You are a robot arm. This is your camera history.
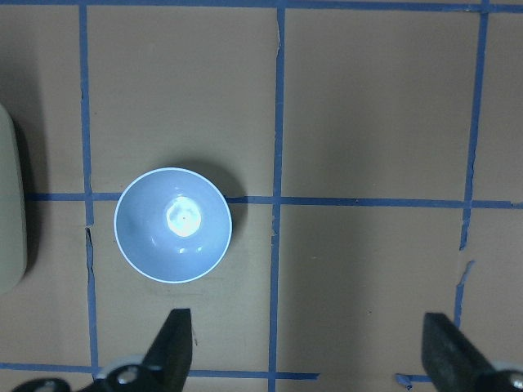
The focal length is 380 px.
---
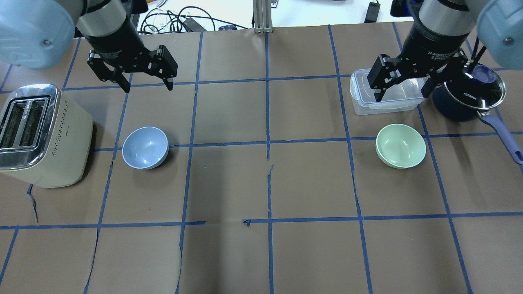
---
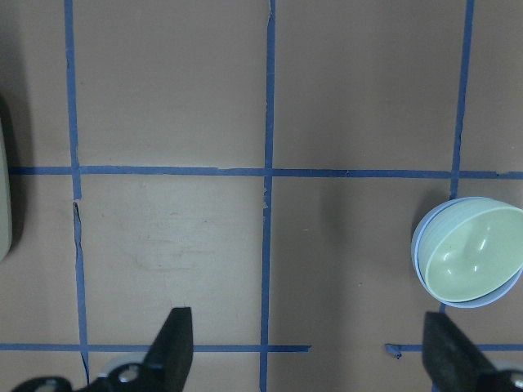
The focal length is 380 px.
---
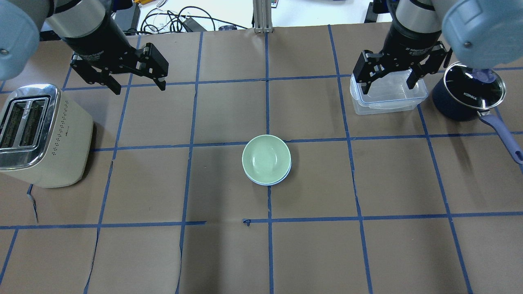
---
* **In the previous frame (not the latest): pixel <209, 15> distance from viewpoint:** 454 mm
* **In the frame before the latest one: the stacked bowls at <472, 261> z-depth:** 485 mm
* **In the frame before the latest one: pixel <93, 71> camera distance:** 461 mm
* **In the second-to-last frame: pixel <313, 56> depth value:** 464 mm
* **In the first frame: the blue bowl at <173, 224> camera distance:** 486 mm
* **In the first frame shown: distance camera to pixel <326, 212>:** 484 mm
